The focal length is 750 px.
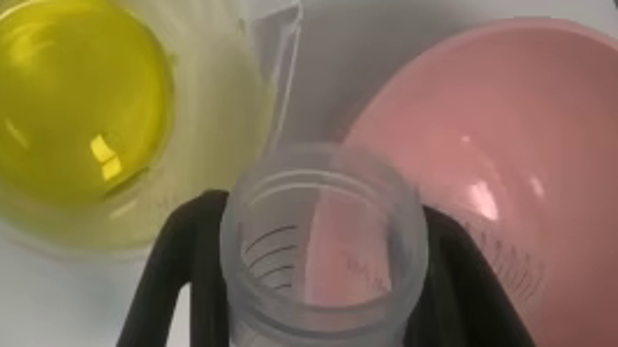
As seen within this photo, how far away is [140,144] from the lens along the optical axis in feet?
0.848

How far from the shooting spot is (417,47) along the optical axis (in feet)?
0.992

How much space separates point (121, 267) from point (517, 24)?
151 mm

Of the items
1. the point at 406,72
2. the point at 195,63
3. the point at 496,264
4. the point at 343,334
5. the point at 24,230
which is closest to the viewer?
the point at 343,334

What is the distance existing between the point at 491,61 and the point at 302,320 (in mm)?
166

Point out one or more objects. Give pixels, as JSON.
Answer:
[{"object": "beaker", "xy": [207, 5]}]

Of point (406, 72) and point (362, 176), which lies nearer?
point (362, 176)

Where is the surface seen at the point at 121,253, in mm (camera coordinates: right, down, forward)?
(-67, 28, 261)

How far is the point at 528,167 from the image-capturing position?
0.290m

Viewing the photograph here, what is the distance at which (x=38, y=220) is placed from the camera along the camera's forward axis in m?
0.249

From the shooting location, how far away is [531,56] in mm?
250

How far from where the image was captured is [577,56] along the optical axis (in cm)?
25.0

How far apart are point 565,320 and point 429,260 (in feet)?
0.681

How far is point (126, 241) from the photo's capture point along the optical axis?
0.857 ft

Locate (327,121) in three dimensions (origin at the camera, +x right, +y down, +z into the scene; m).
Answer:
(0.006, -0.019, 0.289)

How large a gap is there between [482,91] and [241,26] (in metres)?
0.087

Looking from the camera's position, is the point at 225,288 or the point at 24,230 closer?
the point at 225,288

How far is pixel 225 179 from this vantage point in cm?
27.4
